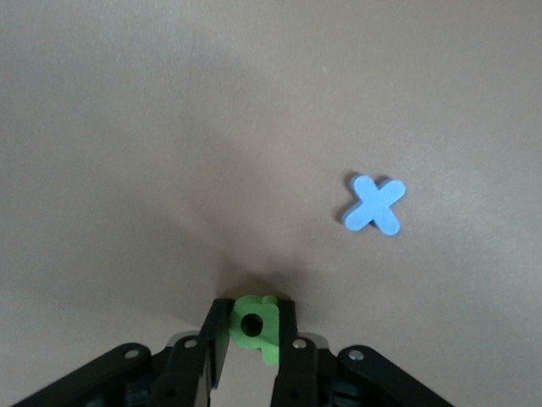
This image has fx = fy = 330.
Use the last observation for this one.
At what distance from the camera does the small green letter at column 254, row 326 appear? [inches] about 6.1 inches
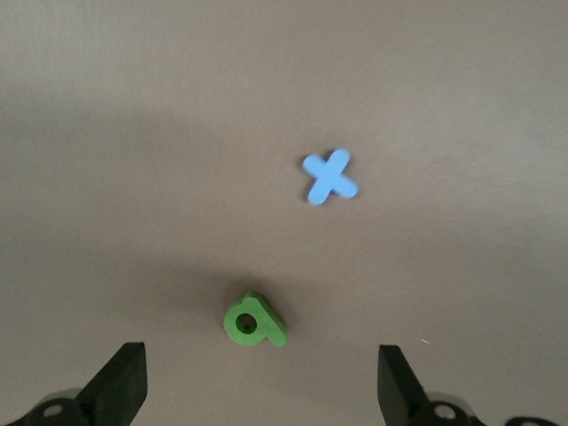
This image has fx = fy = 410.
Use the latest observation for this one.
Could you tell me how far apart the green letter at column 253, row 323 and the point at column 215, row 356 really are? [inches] about 1.2 inches
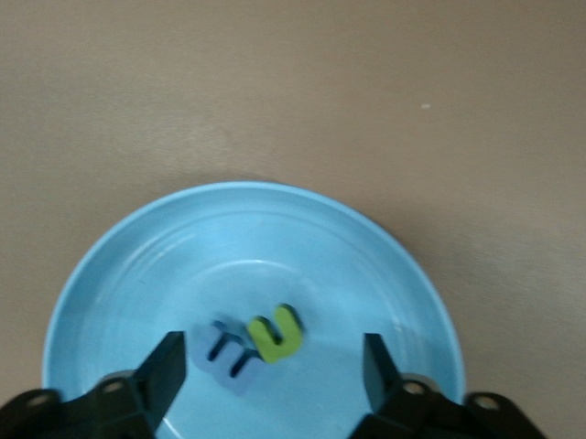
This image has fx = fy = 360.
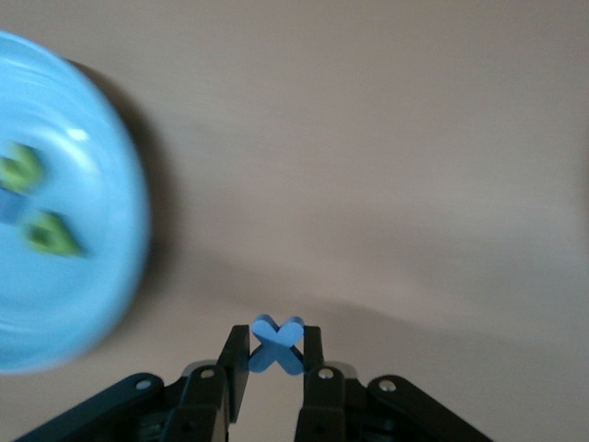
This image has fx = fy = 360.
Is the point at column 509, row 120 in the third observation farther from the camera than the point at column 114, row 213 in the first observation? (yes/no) yes
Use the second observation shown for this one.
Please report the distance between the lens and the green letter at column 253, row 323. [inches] about 8.4 inches
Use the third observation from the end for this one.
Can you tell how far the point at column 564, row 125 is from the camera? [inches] about 7.9 inches
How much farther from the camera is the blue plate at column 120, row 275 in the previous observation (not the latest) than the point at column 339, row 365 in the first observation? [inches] 2.6 inches
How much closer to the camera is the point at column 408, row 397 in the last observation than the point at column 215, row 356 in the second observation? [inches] 4.5 inches
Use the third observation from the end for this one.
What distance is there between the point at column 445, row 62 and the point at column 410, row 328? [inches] about 5.4 inches
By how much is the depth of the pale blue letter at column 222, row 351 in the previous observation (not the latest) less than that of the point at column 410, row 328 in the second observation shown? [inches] 1.4 inches
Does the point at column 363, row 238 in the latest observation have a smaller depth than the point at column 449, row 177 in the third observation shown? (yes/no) no
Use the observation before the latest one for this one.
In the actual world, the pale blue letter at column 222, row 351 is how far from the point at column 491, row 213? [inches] about 6.1 inches
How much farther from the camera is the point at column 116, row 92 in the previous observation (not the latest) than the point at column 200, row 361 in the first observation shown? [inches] 3.1 inches
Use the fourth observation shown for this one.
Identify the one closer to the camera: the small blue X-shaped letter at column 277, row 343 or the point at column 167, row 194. the small blue X-shaped letter at column 277, row 343
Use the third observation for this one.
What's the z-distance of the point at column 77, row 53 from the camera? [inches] about 7.3 inches
